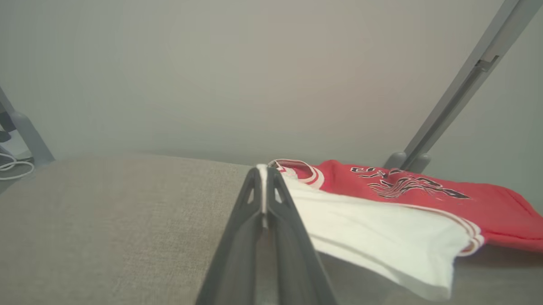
1. What's the camera's distance to the spot at pixel x=222, y=130 (cm)? Leave out the unit.
51.9
2. When you look at this picture and think about how far things are from the camera, which would you say is nearer, the spot at pixel x=274, y=179 or the spot at pixel x=169, y=296?
spot at pixel x=274, y=179
3. Can you tell me which is farther away, the spot at pixel x=44, y=269 or the spot at pixel x=501, y=257?
spot at pixel x=501, y=257
4. How do the spot at pixel x=46, y=197 and the spot at pixel x=135, y=115 compare, which is closer to the camera?
spot at pixel x=46, y=197
